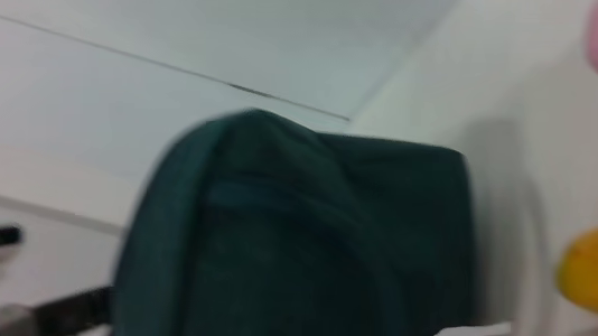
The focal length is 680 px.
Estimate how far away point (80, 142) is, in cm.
103.2
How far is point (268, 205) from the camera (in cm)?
34.0
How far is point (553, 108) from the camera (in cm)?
40.8
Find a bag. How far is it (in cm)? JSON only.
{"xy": [290, 255], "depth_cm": 33.2}
